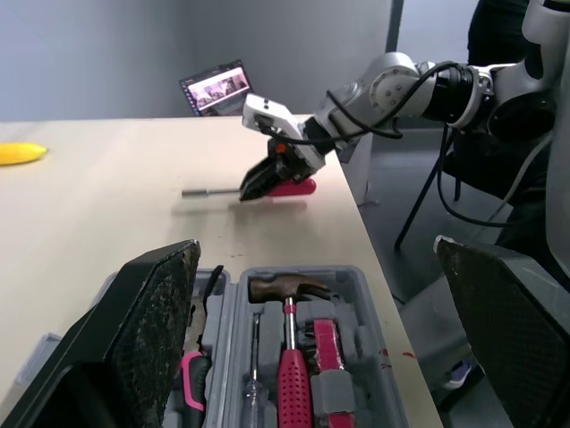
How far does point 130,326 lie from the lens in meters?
0.061

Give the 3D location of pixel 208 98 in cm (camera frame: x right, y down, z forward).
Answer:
(-22.2, -33.5, 102.7)

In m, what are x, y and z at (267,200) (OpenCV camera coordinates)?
(-0.023, -0.017, 0.472)

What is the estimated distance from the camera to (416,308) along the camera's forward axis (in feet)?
1.484

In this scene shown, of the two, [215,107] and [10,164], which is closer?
[10,164]

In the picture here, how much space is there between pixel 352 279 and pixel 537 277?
0.871ft

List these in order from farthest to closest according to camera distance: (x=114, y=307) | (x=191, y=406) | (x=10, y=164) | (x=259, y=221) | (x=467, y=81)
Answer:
(x=10, y=164), (x=259, y=221), (x=467, y=81), (x=191, y=406), (x=114, y=307)

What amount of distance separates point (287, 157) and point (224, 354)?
0.758 feet

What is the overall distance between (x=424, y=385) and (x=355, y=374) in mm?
55

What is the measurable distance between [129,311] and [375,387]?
233 millimetres

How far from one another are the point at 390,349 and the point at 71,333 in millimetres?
272

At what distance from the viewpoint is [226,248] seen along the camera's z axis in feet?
1.291

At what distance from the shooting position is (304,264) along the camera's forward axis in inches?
14.50

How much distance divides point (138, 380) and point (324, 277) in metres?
0.282

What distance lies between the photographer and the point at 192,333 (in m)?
0.282

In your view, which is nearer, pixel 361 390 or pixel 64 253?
pixel 361 390

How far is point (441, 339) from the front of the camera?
0.410 metres

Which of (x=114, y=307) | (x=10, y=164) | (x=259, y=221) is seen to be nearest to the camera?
(x=114, y=307)

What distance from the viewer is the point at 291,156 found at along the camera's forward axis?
41.1cm

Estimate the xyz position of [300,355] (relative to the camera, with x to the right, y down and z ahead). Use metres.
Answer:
(0.012, 0.106, 0.263)

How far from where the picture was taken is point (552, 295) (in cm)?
6.4

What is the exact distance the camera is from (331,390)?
23.8cm

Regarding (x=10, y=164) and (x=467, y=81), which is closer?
(x=467, y=81)
